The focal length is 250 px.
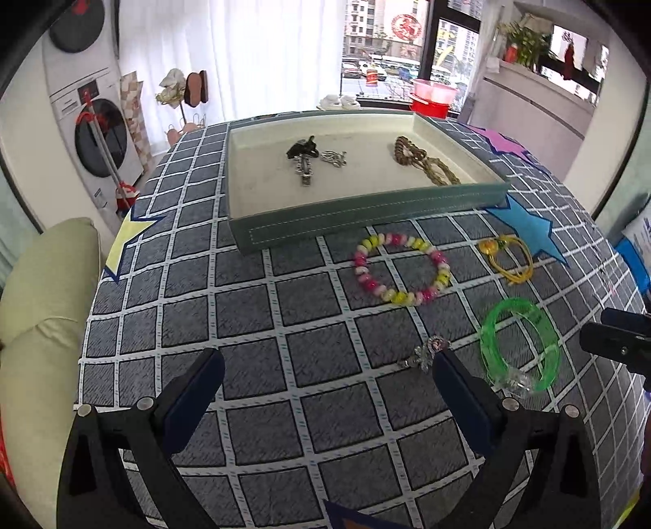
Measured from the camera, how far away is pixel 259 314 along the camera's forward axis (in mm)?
155

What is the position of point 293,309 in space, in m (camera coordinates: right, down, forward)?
(-0.022, 0.020, 0.158)

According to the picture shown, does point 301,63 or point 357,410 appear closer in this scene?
point 357,410

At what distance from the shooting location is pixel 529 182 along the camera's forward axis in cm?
29.1

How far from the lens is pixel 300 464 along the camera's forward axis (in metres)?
0.103

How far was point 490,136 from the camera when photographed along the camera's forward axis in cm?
40.1

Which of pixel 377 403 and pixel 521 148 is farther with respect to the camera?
pixel 521 148

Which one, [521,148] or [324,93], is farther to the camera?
[324,93]

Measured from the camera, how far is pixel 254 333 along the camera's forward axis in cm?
14.7

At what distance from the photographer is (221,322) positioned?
0.150 metres

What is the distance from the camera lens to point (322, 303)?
16.1cm

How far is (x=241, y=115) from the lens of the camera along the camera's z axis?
1.453 metres

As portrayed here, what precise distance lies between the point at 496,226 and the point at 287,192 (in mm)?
216

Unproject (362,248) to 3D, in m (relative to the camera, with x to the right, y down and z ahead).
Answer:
(0.025, -0.021, 0.179)

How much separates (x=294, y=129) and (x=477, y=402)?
350 millimetres

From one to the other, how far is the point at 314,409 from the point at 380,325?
65 mm

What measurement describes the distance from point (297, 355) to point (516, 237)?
0.806 ft

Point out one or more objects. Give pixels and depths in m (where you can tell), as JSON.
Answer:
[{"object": "pink-and-yellow bead bracelet", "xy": [401, 269]}, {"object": "pale green cushion", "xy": [41, 293]}, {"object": "small silver-and-pink brooch", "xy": [427, 354], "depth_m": 0.137}, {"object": "green bangle", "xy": [517, 346]}, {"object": "teal tray", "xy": [366, 214], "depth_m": 0.190}, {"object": "black hair clip", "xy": [303, 157], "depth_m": 0.255}]
